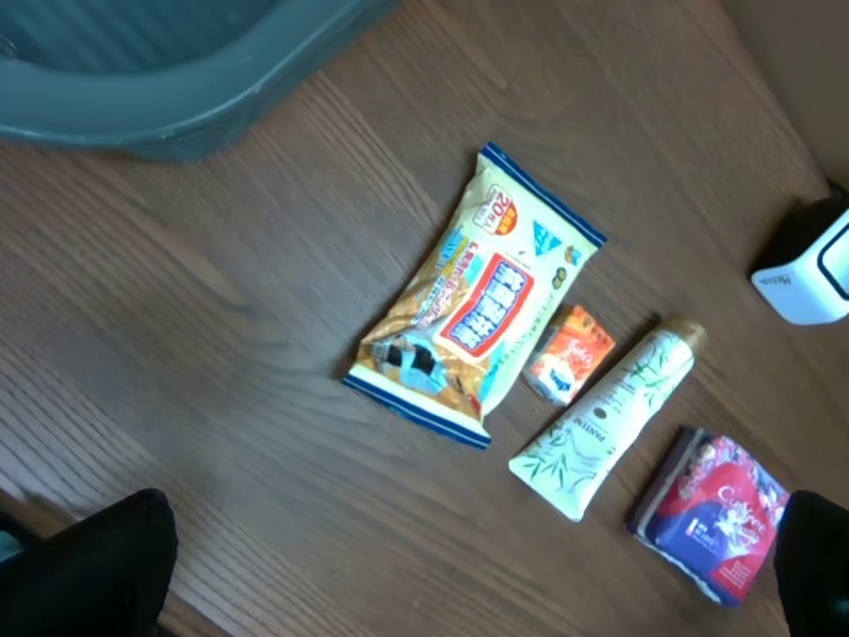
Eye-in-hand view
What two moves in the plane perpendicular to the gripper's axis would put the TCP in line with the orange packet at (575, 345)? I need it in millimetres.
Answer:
94 millimetres to the right, 166 millimetres down
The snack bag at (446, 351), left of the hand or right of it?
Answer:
left
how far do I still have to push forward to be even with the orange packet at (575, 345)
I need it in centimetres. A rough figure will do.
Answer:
37 centimetres
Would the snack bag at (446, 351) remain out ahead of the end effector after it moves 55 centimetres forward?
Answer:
no
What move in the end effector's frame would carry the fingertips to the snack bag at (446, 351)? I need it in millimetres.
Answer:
16 millimetres to the left, 154 millimetres down, 334 millimetres forward
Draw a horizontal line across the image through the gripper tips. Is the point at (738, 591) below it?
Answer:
yes
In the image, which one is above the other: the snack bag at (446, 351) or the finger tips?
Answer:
the snack bag at (446, 351)
